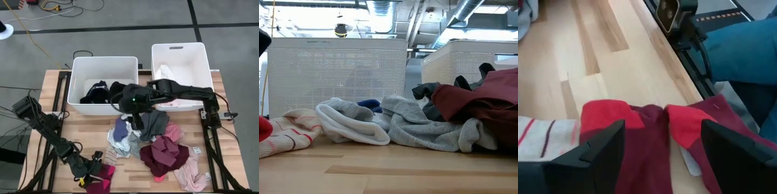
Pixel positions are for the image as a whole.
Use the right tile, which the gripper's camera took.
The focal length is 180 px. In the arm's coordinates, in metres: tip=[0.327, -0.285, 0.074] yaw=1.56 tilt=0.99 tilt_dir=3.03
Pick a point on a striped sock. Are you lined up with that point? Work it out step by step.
Striped sock: pixel (521, 137)
Going straight down, the gripper lands at: (652, 149)
Gap right in the image ~ -0.106 m
Gap up in the image ~ 0.008 m
Image right, in the arm's axes = (cos(yaw), sin(yaw)) = (cos(1.56), sin(1.56)) = (0.011, 1.000)
Image up, in the arm's axes = (-sin(yaw), cos(yaw)) = (-1.000, 0.011)
Move = gap right * image right + gap up * image up = -0.106 * (0.011, 1.000) + 0.008 * (-1.000, 0.011) = (-0.009, -0.106) m
Target = tip + move = (0.327, -0.285) + (-0.009, -0.106) = (0.318, -0.391) m
Distance to move = sqrt((-0.009)**2 + (-0.106)**2) = 0.106 m
Lined up (within 0.02 m)? 0.106 >= 0.02, so no
